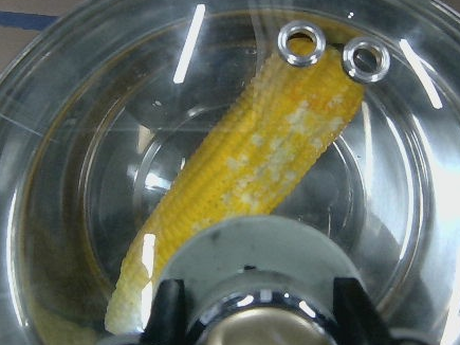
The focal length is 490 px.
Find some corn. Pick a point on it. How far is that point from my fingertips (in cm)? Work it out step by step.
Where the fingertips would meet: pixel (257, 305), depth ≈ 16.0 cm
Corn: pixel (251, 170), depth ≈ 22.8 cm
Ahead = object depth - fingertip depth = 22.8 - 16.0 = 6.8 cm
Right of the fingertips ≈ 0.2 cm
Down from the fingertips ≈ -3.8 cm
Total distance = sqrt(ahead^2 + right^2 + down^2) = sqrt(6.8^2 + 0.2^2 + (-3.8)^2) = 7.8 cm
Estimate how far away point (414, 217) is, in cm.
26.2
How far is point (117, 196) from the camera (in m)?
0.265
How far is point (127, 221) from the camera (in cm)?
26.7
